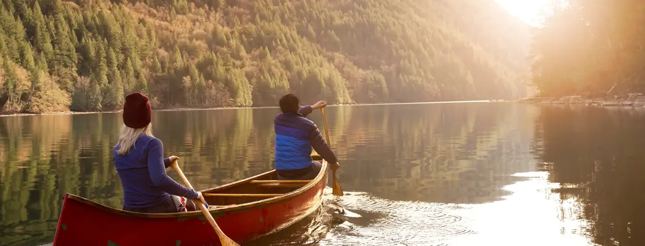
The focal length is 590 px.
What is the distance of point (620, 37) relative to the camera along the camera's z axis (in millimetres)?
69119

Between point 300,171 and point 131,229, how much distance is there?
6.06 meters

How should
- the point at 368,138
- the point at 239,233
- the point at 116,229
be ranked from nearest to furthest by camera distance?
the point at 116,229 → the point at 239,233 → the point at 368,138

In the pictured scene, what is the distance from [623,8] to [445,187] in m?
59.7

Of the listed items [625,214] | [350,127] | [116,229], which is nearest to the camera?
[116,229]

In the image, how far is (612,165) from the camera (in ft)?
66.1

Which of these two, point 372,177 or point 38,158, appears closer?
point 372,177

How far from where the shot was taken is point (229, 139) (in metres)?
37.4

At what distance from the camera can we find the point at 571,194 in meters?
15.2

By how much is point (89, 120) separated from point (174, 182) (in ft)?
249

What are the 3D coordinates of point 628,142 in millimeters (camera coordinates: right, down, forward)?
(14137, 877, 27205)

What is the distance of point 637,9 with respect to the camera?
62.7m

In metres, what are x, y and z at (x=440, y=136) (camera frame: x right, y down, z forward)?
(7.34, 0.86, 36.86)

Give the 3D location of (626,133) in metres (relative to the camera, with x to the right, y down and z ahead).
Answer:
(16.36, 0.55, 31.75)

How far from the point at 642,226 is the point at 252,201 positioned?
25.2 ft

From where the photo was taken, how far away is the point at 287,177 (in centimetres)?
1438

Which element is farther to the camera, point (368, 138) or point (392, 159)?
point (368, 138)

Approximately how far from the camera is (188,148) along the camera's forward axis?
31069mm

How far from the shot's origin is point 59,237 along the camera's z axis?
7.87 meters

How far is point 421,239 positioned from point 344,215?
2.77m

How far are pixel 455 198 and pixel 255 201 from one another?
19.9 ft

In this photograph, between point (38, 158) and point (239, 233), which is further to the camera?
point (38, 158)

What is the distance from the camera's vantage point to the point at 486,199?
1514 cm
